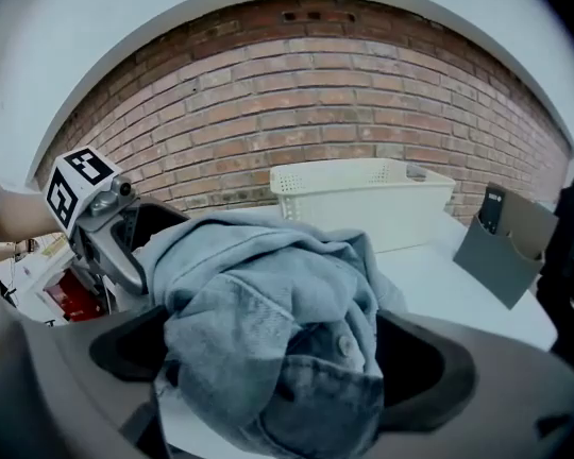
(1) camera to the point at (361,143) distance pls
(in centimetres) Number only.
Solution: 46.9
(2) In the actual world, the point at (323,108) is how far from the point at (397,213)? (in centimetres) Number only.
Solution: 38.4
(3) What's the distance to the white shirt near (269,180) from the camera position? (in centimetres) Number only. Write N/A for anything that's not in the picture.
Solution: N/A
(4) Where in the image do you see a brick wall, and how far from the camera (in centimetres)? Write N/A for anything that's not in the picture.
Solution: (330,101), 40.7 centimeters
